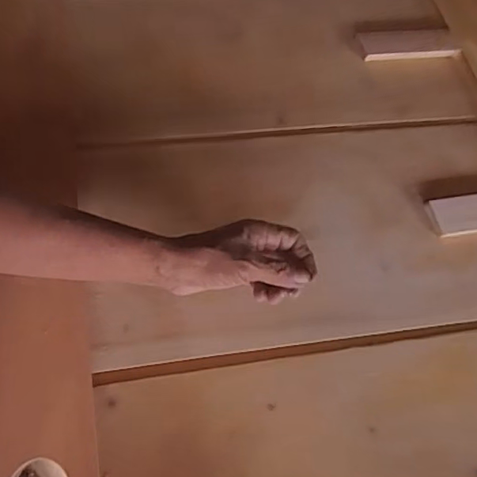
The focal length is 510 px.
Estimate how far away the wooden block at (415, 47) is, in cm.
75.9
